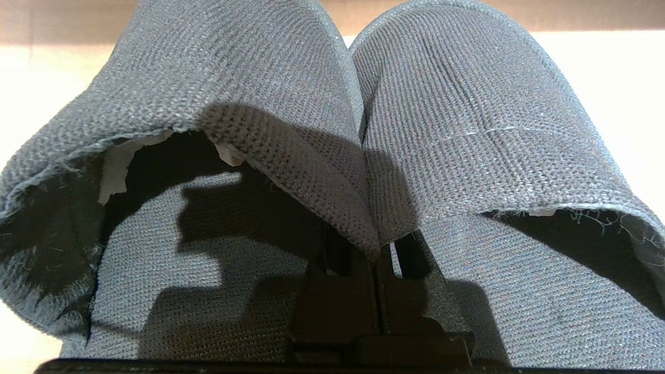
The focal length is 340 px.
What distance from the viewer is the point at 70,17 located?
0.61 m

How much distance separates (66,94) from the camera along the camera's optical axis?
606mm

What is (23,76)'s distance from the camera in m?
0.61

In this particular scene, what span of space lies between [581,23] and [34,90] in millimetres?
1018

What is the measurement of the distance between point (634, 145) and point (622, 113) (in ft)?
0.20

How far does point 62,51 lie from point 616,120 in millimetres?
1028

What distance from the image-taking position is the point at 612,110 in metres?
0.61

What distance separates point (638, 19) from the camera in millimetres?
619

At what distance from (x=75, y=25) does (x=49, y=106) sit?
6.20 inches

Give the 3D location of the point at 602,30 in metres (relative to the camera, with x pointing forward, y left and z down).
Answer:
(0.618, -0.498, -0.300)

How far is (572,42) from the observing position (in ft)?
2.03

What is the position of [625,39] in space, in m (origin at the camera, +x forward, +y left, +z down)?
(0.618, -0.539, -0.283)

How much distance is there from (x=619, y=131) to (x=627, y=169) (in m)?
0.07

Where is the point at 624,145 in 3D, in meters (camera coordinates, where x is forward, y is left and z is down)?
(0.610, -0.532, -0.085)

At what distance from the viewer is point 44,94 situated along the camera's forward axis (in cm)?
60.7

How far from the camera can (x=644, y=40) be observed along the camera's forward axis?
2.026ft

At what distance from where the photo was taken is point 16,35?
610mm
